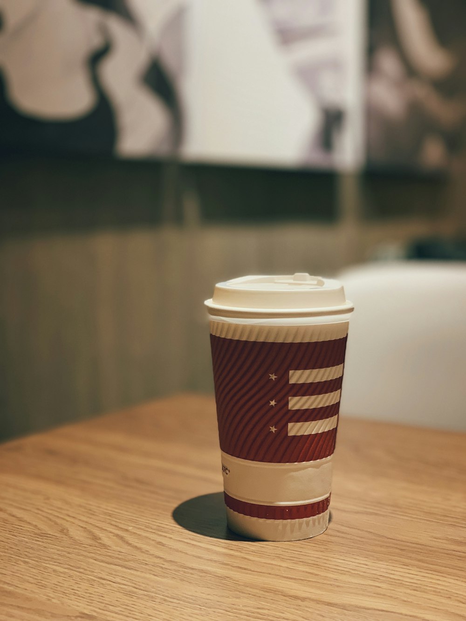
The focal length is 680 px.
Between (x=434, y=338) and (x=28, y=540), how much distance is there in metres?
0.71

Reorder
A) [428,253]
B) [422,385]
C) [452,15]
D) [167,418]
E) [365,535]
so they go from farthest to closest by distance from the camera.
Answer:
1. [452,15]
2. [428,253]
3. [422,385]
4. [167,418]
5. [365,535]

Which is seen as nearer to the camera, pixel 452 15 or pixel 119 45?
pixel 119 45

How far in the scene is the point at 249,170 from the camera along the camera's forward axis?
2338 millimetres

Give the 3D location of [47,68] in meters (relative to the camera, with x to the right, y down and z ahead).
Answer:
(-0.43, -0.56, 1.57)

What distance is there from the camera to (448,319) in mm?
1011

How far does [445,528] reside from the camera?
0.51 metres

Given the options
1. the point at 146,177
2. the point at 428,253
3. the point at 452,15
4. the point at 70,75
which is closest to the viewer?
the point at 70,75

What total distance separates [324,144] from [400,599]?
224cm

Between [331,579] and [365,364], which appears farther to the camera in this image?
[365,364]

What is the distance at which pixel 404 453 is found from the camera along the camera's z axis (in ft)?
2.33

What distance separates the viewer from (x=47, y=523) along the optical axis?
513 millimetres

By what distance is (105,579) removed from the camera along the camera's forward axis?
1.38ft

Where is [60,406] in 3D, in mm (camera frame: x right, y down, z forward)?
(-453, 253, 1799)

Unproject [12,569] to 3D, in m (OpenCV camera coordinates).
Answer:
(-0.14, 0.17, 0.44)

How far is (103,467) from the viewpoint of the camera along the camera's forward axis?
0.66 m

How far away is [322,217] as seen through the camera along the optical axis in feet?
8.84

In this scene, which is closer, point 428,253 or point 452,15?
point 428,253

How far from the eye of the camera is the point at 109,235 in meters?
1.89

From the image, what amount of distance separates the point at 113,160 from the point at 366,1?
56.9 inches

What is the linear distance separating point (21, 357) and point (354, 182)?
1.73m

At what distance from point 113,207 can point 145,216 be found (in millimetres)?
127

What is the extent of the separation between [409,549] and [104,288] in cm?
151
